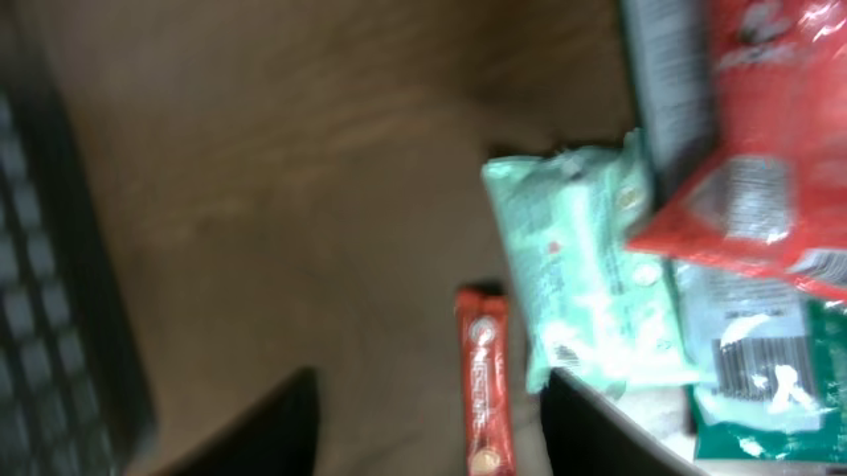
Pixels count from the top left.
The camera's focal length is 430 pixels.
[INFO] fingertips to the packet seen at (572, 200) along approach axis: 0.13 meters
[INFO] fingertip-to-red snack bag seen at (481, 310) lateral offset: 0.03 meters to the right
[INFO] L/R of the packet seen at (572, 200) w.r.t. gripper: right
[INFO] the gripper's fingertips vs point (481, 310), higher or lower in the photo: lower
